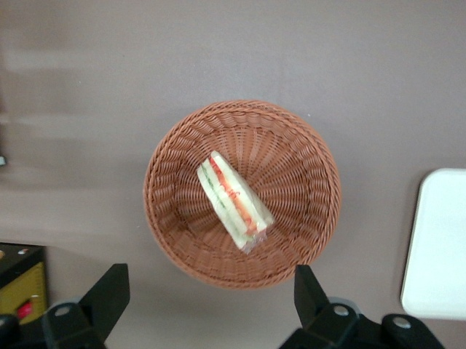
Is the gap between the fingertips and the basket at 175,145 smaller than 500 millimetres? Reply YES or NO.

YES.

